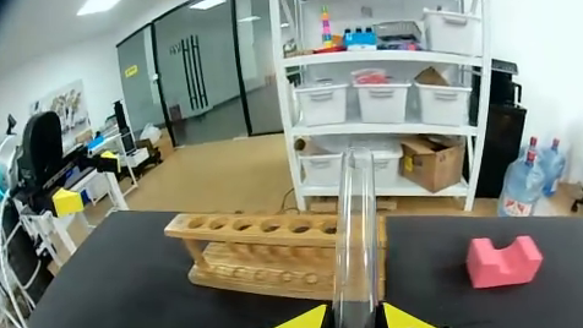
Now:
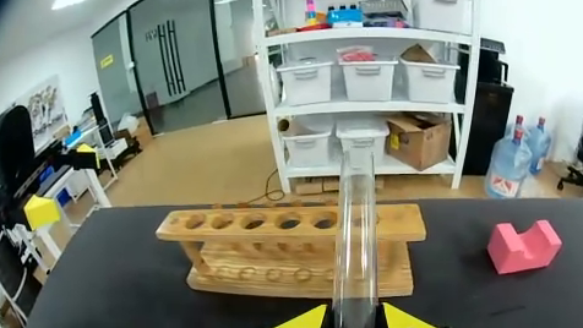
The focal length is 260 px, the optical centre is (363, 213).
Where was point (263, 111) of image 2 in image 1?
[282, 130]
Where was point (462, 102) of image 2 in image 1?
[474, 124]
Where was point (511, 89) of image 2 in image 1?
[524, 111]
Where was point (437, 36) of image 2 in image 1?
[449, 58]
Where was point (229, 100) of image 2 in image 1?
[250, 118]
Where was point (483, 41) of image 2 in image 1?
[495, 62]
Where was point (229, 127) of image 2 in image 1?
[249, 144]
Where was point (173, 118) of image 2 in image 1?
[195, 131]
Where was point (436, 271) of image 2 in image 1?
[410, 281]
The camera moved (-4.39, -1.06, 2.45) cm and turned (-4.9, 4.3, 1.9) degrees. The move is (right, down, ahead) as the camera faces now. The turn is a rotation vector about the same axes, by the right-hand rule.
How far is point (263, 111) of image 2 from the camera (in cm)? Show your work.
In image 1: (282, 130)
Lens distortion: too large to triangulate
Depth: about 304.3 cm
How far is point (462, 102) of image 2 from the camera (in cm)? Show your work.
In image 1: (474, 124)
Lens distortion: too large to triangulate
Depth: about 136.7 cm
